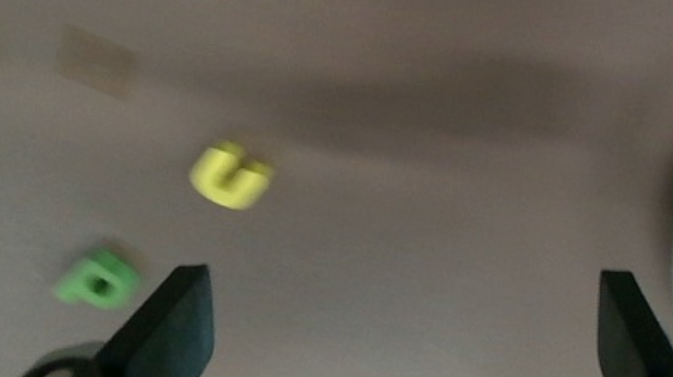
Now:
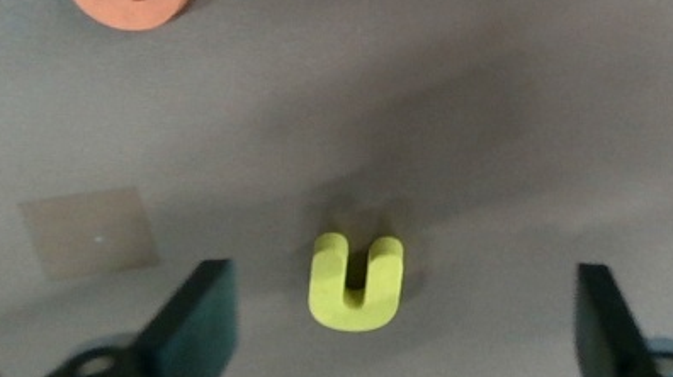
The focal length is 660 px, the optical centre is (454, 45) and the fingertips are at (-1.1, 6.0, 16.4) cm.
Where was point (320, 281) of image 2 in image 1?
[205, 163]
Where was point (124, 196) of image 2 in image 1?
[129, 55]
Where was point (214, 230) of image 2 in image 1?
[163, 109]
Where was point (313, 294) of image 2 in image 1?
[196, 168]
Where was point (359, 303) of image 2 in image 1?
[226, 188]
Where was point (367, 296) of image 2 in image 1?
[234, 187]
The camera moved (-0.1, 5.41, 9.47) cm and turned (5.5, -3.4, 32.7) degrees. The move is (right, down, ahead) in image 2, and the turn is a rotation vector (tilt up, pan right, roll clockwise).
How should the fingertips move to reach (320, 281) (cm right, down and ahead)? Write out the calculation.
Same point in image 1: (205, 163)
Lens distortion: small
Without the rotation = (205, 163) rotated by (-5.5, 3.4, -32.7) degrees = (361, 332)
Shift in y = 332 - 281 = 51 px
Pixels from centre = 332 - 45 = 287 px
Depth = (focal length · move down - pixels from centre · move ahead) / shift = (660 · 5.41 - 287 · 9.47) / 51 = (3570.6 - 2717.89) / 51 = 852.71 / 51 = 16.7 cm
Right of the camera = (x - centre x) · depth / focal length = (320 - 454) · 16.7 / 660 = -3.4 cm
Down from the camera = (y - centre y) · depth / focal length = (281 - 45) · 16.7 / 660 = 6.0 cm
Offset = (right, down, depth) - fingertips = (-3.4, 6.0, 16.7) - (-1.1, 6.0, 16.4) = (-2.3, 0.0, 0.3) cm
Would the fingertips close on that exact spot? maybe
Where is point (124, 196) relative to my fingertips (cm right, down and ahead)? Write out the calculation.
Same point in image 1: (129, 55)
Lens distortion: small
Without the rotation = (129, 55) rotated by (-5.5, 3.4, -32.7) degrees = (242, 277)
Shift in x = 242 - 124 = 118 px
Pixels from centre = 242 - 454 = -212 px
Depth = (focal length · move right - pixels from centre · move ahead) / shift = (660 · (-0.1) - (-212) · 9.47) / 118 = (-66 - (-2007.64)) / 118 = 1941.64 / 118 = 16.5 cm
Right of the camera = (x - centre x) · depth / focal length = (124 - 454) · 16.5 / 660 = -8.2 cm
Down from the camera = (y - centre y) · depth / focal length = (196 - 45) · 16.5 / 660 = 3.8 cm
Offset = (right, down, depth) - fingertips = (-8.2, 3.8, 16.5) - (-1.1, 6.0, 16.4) = (-7.1, -2.2, 0.1) cm
Would the fingertips close on that exact spot? no
